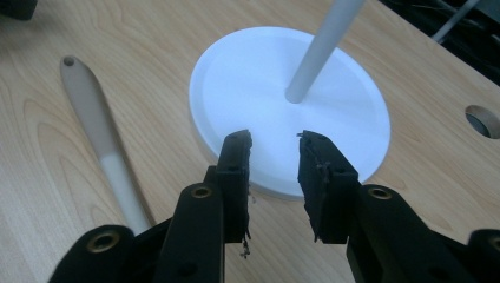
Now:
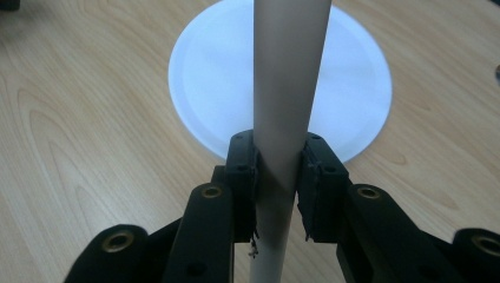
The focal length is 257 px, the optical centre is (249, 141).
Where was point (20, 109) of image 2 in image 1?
[26, 120]
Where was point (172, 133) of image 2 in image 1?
[192, 153]
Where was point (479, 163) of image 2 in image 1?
[463, 189]
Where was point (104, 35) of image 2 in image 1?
[119, 53]
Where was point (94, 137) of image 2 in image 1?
[110, 153]
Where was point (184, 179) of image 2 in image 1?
hidden
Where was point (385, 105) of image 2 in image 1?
[385, 135]
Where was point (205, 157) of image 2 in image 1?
hidden
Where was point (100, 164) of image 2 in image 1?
[117, 182]
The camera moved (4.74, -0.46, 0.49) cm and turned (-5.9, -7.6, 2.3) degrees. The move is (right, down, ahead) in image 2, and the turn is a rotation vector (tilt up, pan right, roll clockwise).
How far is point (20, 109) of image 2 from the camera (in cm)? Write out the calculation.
In image 1: (26, 120)
Lens distortion: small
With the camera's turn undone = (26, 120) rotated by (5.9, 7.6, -2.3) degrees = (77, 104)
Shift in x = 77 - 20 = 57 px
Pixels from centre = 77 - 249 = -172 px
Depth = (focal length * move right - pixels from centre * move ahead) / shift = (257 * 4.74 - (-172) * 0.49) / 57 = (1218.18 - (-84.28)) / 57 = 1302.46 / 57 = 22.9 cm
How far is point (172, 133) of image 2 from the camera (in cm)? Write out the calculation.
In image 1: (192, 153)
Lens distortion: small
With the camera's turn undone = (192, 153) rotated by (5.9, 7.6, -2.3) degrees = (227, 128)
Shift in x = 227 - 172 = 55 px
Pixels from centre = 227 - 249 = -22 px
Depth = (focal length * move right - pixels from centre * move ahead) / shift = (257 * 4.74 - (-22) * 0.49) / 55 = (1218.18 - (-10.78)) / 55 = 1228.96 / 55 = 22.3 cm
